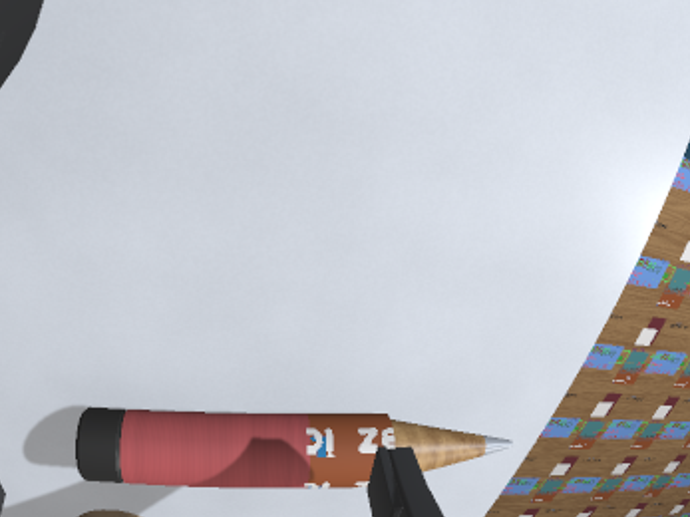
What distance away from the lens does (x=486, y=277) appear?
12.9 cm

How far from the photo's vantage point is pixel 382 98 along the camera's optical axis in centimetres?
10.5

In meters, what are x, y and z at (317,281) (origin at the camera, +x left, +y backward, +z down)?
(0.006, -0.123, 0.005)

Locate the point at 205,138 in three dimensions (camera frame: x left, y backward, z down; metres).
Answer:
(0.025, -0.104, -0.022)

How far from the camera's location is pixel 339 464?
0.129 meters

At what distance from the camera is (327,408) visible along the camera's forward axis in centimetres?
14.3

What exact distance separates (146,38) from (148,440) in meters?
0.084

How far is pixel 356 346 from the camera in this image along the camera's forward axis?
0.438 ft

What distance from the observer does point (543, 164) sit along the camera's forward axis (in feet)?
0.382

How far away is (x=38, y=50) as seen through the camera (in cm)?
9.0

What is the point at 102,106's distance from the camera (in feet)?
0.320

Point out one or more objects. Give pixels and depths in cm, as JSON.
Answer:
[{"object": "marker", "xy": [257, 448], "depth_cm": 12.6}]
